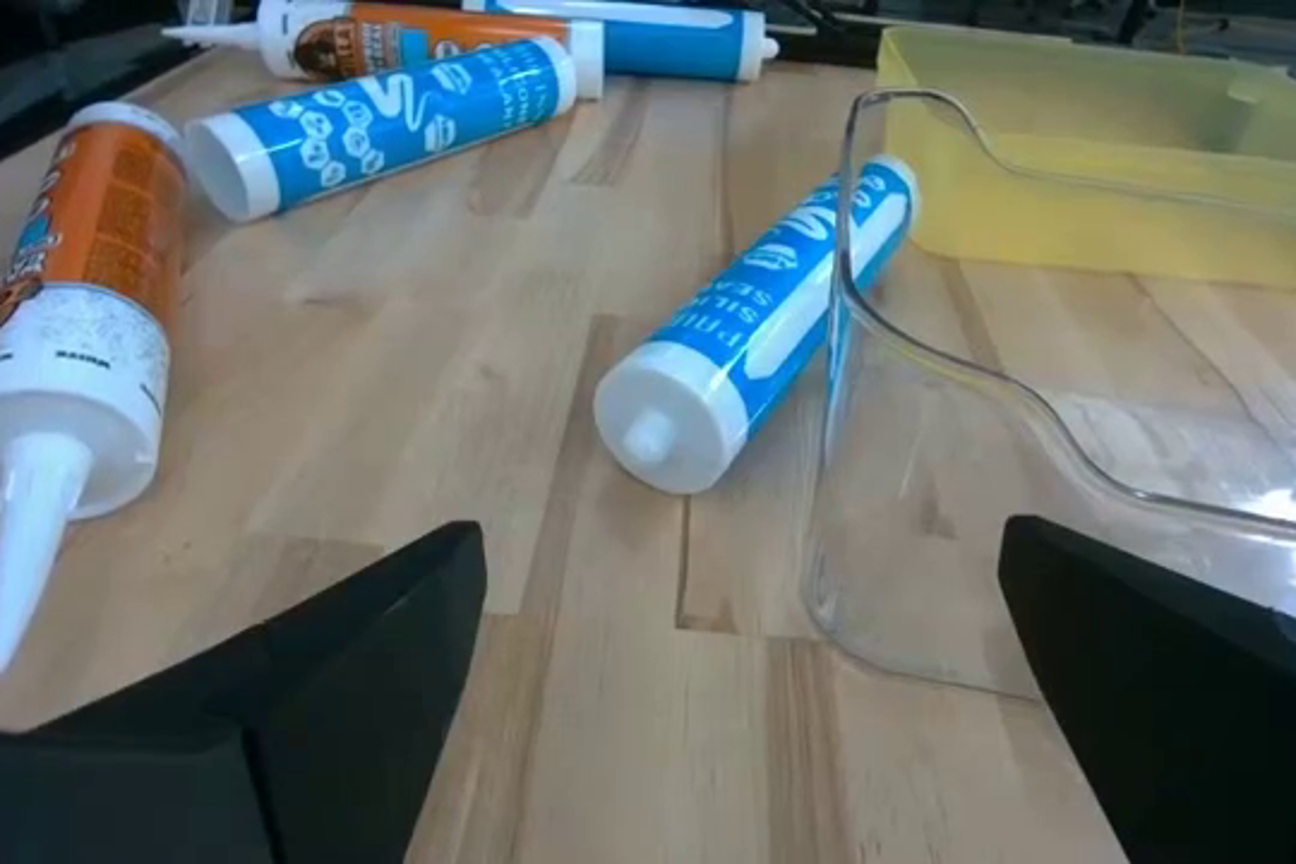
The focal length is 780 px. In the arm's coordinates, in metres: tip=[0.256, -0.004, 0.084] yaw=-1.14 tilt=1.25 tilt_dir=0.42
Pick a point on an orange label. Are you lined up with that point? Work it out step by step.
Orange label: at (102, 238)
Spot straight below the gripper: below the image
Gap right in the image ≈ -0.211 m
Gap up in the image ≈ 0.172 m
Image right, in the arm's axes = (cos(yaw), sin(yaw)) = (cos(-1.14), sin(-1.14)) = (0.418, -0.909)
Image up, in the arm's axes = (-sin(yaw), cos(yaw)) = (0.909, 0.418)
Move = gap right × image right + gap up × image up = -0.211 × (0.418, -0.909) + 0.172 × (0.909, 0.418) = (0.068, 0.264) m
New position = tip + move = (0.256, -0.004) + (0.068, 0.264) = (0.324, 0.260) m
Distance to move = √(0.068² + 0.264²) = 0.273 m
Lined up (within 0.02 m)? 0.273 ≥ 0.02, so no
